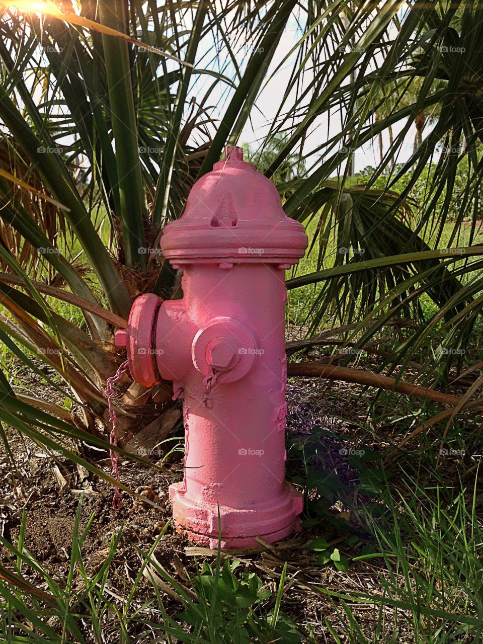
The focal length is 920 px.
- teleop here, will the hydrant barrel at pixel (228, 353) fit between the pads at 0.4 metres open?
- yes
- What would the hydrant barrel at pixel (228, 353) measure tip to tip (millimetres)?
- It comes to about 750 millimetres.
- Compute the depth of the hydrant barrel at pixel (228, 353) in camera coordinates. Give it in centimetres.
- 167.3 centimetres from the camera.
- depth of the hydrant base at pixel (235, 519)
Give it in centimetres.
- Around 175.9 centimetres.
